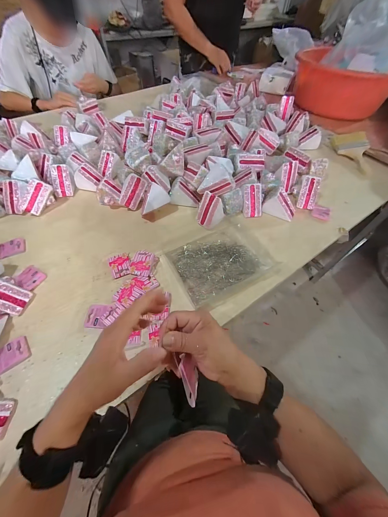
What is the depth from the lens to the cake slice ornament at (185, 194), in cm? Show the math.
Edge pixels: (170, 196), (201, 196)
Physical size across the view ≈ 8.8 cm
Size in the image = 201 - 170 = 31 px
Focal length ≈ 200 px
Depth = focal length * physical size / size in the image = 200 * 8.8 / 31 = 56.8 cm
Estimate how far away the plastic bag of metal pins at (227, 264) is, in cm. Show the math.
Edge pixels: (183, 286), (260, 243)
Physical size across the view ≈ 21.3 cm
Size in the image = sqrt((260 - 183)^2 + (286 - 243)^2) = 88 px
Depth = focal length * physical size / size in the image = 200 * 21.3 / 88 = 48.4 cm
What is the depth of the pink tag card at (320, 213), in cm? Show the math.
Edge pixels: (311, 210), (329, 216)
Physical size across the view ≈ 5.6 cm
Size in the image = sqrt((329 - 311)^2 + (216 - 210)^2) = 19 px
Depth = focal length * physical size / size in the image = 200 * 5.6 / 19 = 58.9 cm
